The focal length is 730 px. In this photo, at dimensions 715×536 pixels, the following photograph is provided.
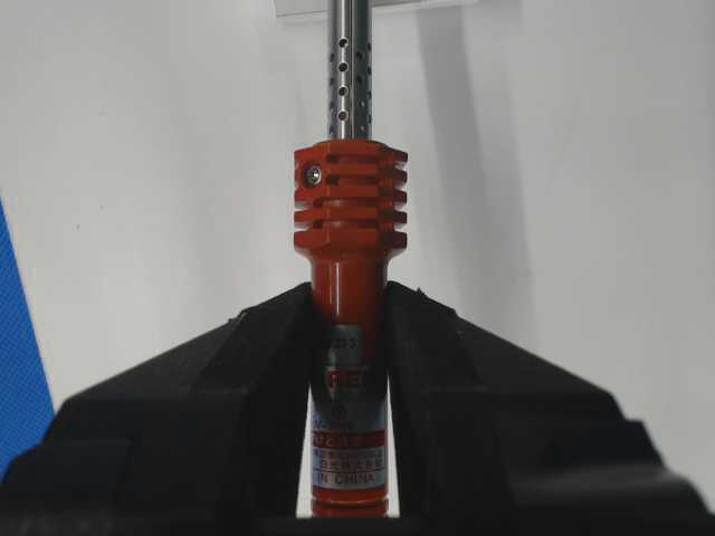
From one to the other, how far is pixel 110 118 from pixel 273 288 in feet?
0.217

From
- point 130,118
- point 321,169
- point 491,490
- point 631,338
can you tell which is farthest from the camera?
point 631,338

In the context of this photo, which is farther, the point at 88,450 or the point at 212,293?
the point at 212,293

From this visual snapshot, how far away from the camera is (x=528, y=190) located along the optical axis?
0.708 feet

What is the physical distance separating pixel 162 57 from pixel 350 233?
91 mm

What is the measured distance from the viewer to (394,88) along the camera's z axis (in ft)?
0.674

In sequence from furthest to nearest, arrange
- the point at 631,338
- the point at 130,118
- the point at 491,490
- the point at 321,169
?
the point at 631,338 → the point at 130,118 → the point at 321,169 → the point at 491,490

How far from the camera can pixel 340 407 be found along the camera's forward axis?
5.76 inches

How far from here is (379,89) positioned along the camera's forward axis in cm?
20.5

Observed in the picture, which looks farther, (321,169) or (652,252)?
(652,252)

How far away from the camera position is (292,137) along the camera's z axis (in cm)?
20.7

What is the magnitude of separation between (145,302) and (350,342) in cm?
9.0

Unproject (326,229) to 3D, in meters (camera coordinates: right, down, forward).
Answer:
(-0.005, -0.010, 0.146)

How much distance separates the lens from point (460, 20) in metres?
0.203

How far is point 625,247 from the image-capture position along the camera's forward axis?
0.222 meters

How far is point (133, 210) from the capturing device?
0.207 meters

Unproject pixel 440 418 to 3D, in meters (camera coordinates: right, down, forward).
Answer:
(0.010, 0.015, 0.080)

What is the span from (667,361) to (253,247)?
5.36 inches

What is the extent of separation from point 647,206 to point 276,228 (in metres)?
0.112

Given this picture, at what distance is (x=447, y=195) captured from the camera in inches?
8.42

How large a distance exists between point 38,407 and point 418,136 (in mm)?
142

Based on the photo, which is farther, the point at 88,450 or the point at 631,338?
the point at 631,338

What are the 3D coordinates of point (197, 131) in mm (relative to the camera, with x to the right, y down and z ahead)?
(-44, -41, 204)
